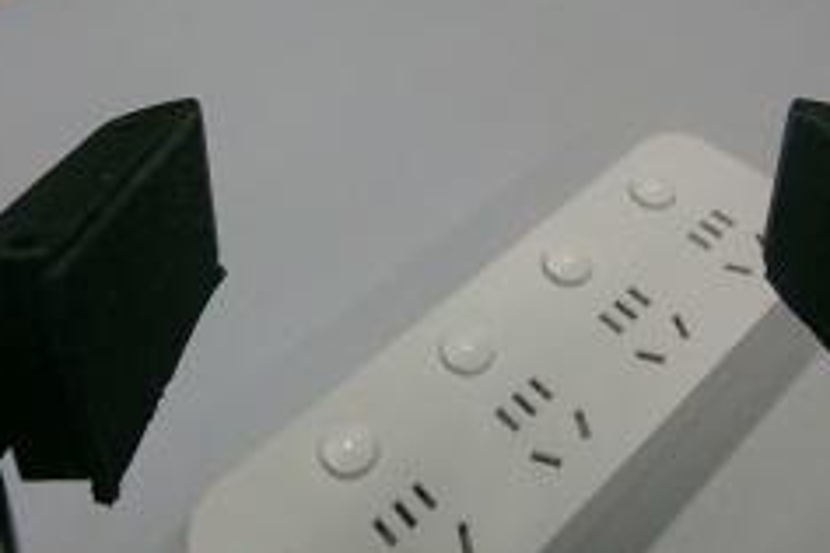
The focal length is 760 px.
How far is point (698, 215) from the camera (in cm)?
24.3
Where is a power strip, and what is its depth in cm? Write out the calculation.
Position in the image: (436, 484)
Endpoints: (418, 327), (586, 537)
Size in pixels = sqrt((586 - 418)**2 + (537 - 327)**2) = 269 px
Real size ~ 7.2 cm
Depth = focal length * real size / size in pixels = 760 * 7.2 / 269 = 20.3 cm
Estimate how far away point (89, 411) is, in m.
0.07
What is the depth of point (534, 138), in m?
0.31
